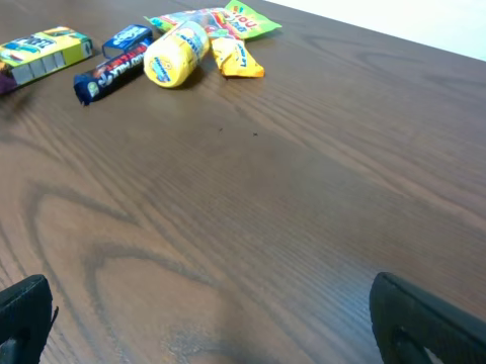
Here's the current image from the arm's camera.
Point the gripper at the yellow packet at pixel x=236, y=62: going by the camera picture, up or down? up
Depth to the yellow packet at pixel x=236, y=62, please. Use centimeters. Number only. 42.5
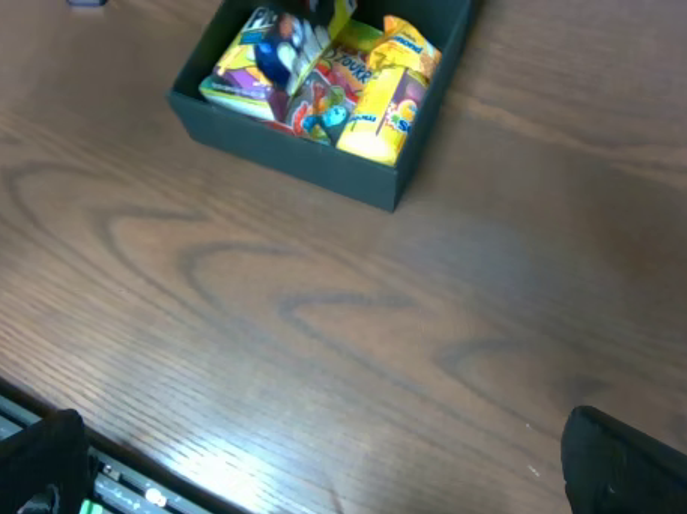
Point the gripper at the yellow packet at pixel x=403, y=50: going by the camera picture, up or down? up
Depth to the yellow packet at pixel x=403, y=50, please. Use centimeters. Number only. 41.7
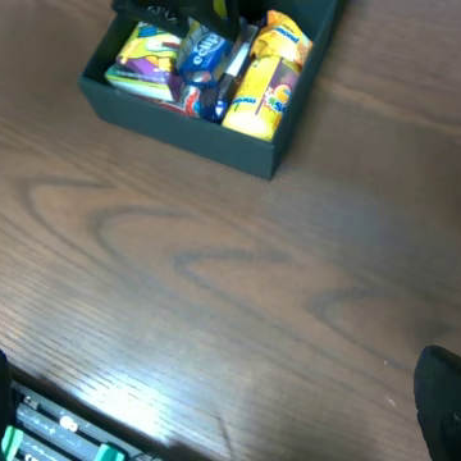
Point the gripper at the yellow cracker packet at pixel x=282, y=42: going by the camera picture, up or down? up
Depth to the yellow cracker packet at pixel x=282, y=42, please. Use centimeters. Number only. 41.7
